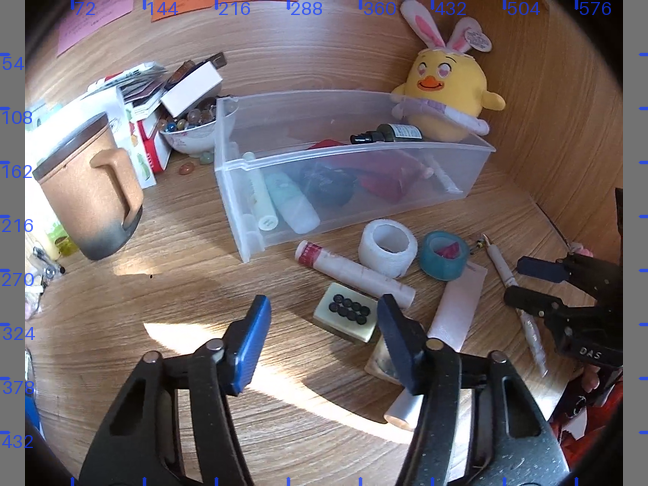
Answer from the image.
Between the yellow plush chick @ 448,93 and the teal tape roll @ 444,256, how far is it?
About 27.1 centimetres
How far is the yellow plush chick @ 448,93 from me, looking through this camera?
About 25.3 centimetres
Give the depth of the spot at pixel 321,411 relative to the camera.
About 9.8 centimetres
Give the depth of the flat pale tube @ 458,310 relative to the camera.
About 13.0 centimetres
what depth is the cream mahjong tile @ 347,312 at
About 12.2 centimetres
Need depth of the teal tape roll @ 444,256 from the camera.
About 14.9 centimetres
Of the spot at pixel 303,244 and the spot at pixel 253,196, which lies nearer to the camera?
The spot at pixel 253,196
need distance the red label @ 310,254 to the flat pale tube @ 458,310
About 10.8 centimetres
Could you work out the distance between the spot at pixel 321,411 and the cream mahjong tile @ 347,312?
About 5.8 centimetres
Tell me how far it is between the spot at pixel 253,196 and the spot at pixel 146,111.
About 18.8 centimetres
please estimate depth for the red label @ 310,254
About 15.0 centimetres
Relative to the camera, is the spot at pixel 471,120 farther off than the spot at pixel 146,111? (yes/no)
Yes
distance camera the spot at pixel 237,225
About 13.0 centimetres
